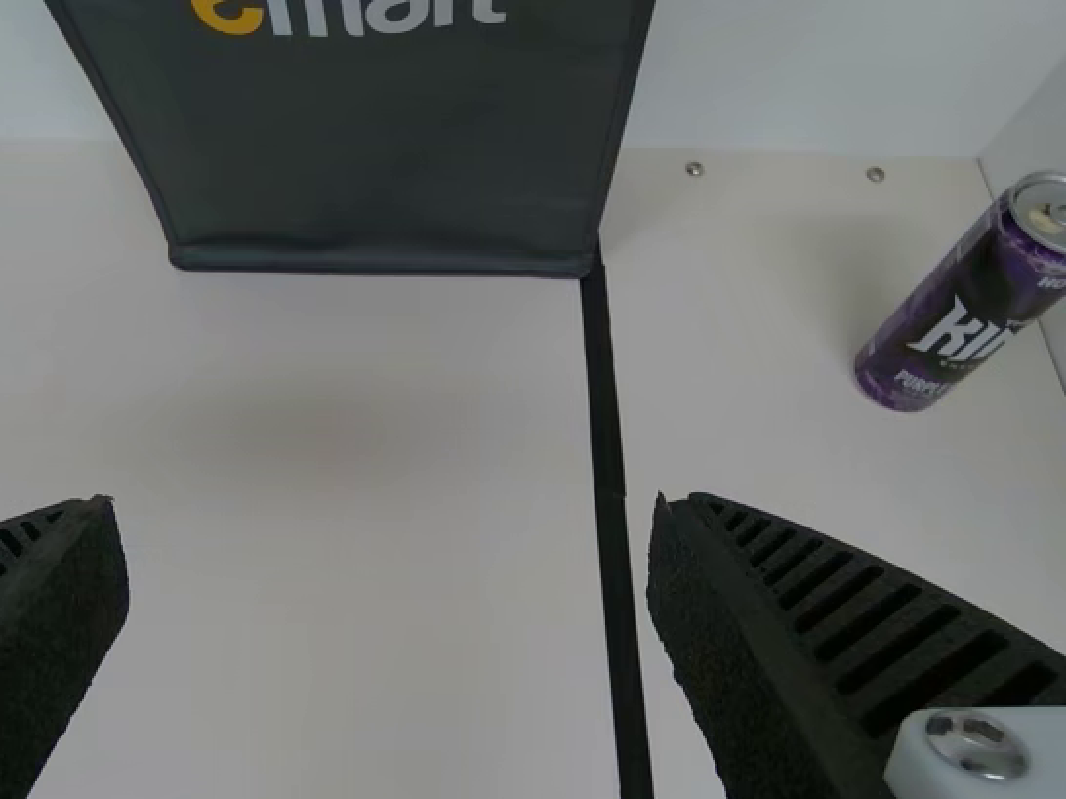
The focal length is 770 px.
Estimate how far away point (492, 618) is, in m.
0.438
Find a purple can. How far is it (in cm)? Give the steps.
Position in the image: (969, 303)
Endpoints: (942, 261), (1016, 331)
Apparent size = sqrt((1016 - 942)^2 + (331 - 261)^2) = 102 px
True size ≈ 5.3 cm
Distance = focal length * true size / apparent size = 770 * 5.3 / 102 = 40.0 cm
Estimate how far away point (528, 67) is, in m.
0.400
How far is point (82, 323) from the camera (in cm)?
51.7
